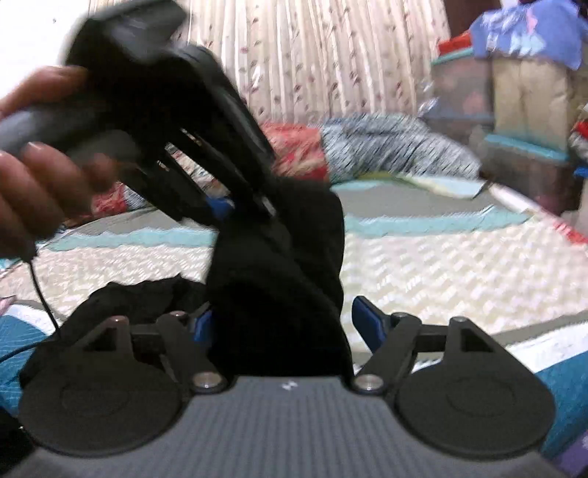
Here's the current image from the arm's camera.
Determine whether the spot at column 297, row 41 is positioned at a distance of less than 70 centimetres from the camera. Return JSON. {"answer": false}
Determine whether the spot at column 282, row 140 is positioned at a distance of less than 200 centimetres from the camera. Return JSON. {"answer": true}
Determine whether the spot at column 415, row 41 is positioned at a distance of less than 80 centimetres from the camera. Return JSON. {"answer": false}
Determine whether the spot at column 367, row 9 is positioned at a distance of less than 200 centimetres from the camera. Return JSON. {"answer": true}
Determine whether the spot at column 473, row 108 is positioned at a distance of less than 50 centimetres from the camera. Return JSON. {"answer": false}
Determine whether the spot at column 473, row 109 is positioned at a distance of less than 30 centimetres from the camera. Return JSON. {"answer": false}
